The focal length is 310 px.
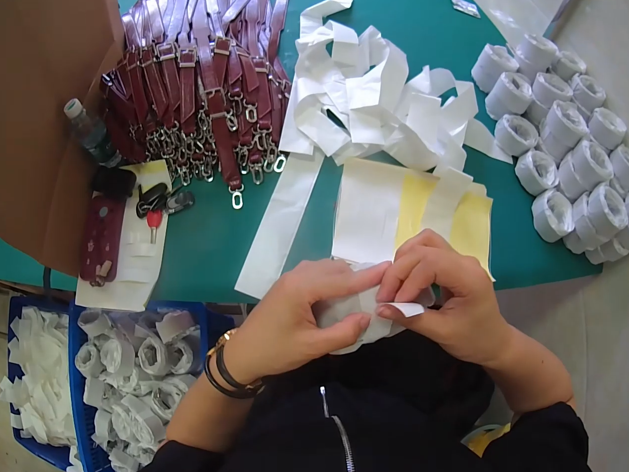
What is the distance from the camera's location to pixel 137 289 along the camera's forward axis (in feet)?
1.422

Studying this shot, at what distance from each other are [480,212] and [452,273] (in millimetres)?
378

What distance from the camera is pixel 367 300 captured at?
0.234 m

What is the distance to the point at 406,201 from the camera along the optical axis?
0.508 metres

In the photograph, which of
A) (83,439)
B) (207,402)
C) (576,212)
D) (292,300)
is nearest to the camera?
(292,300)

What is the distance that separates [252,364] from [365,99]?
49.0 centimetres

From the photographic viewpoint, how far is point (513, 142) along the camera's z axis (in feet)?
1.753

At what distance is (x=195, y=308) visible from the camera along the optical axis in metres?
0.745

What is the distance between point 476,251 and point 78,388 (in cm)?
107.2

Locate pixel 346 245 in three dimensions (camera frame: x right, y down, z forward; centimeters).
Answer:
(5.0, 1.5, 47.9)

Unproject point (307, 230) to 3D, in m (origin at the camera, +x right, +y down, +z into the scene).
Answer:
(-0.011, -0.009, 0.489)

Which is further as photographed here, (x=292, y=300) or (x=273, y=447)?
(x=273, y=447)

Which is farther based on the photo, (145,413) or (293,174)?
(145,413)

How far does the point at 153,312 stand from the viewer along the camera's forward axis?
0.763 metres

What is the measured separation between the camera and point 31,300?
788 millimetres

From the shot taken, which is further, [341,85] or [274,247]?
[341,85]

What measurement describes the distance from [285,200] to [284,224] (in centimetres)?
4.1

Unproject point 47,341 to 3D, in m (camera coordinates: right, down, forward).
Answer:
(-1.014, 0.419, 0.782)

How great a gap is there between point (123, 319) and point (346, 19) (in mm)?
1083

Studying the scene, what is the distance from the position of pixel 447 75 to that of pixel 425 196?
0.271 metres

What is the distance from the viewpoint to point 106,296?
0.422 metres

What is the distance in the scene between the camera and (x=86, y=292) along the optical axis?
42.1 cm

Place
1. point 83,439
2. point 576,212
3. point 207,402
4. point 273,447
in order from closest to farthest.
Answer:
point 207,402, point 273,447, point 576,212, point 83,439
